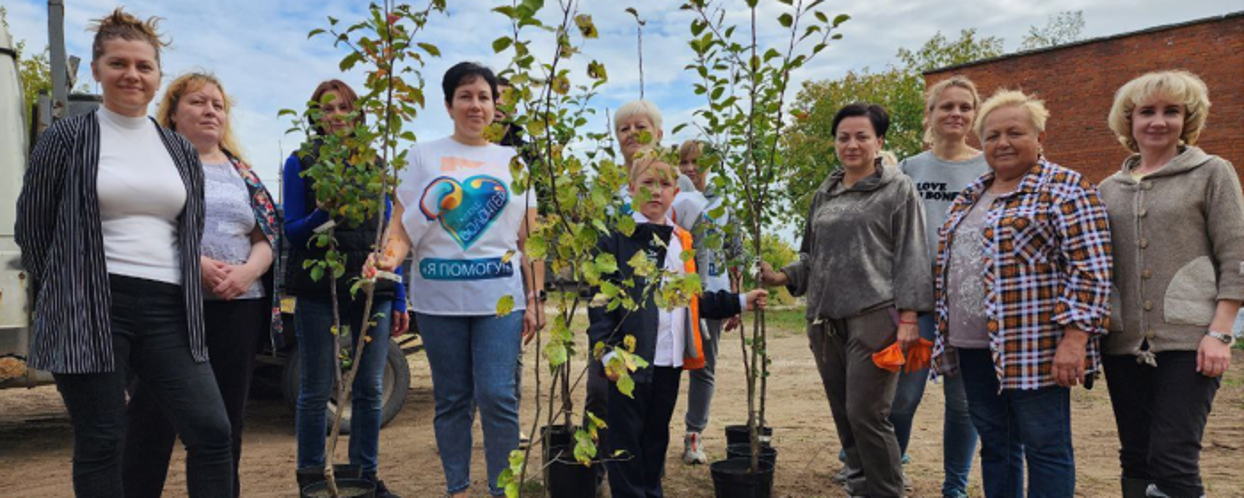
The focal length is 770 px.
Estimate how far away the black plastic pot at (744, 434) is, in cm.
389.3
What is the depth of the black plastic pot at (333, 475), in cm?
315.0
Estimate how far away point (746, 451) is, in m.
3.474
